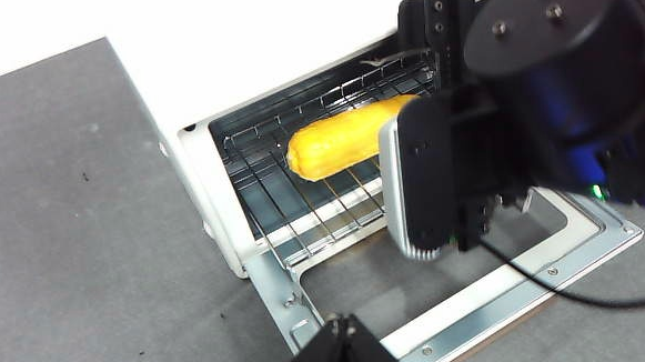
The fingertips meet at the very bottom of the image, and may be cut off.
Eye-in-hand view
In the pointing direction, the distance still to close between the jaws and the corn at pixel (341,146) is 27 centimeters.
